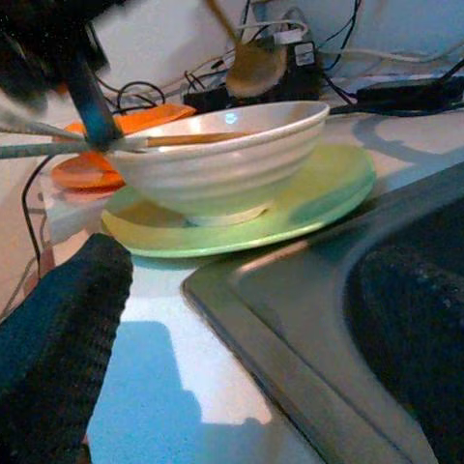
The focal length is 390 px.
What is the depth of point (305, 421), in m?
0.13
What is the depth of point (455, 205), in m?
0.28
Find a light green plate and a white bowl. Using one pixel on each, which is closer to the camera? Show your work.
Light green plate: at (334, 181), depth ≈ 30.0 cm
White bowl: at (222, 183), depth ≈ 22.4 cm
Comparison: 22.4 < 30.0
Closer: white bowl
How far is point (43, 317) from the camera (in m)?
0.06
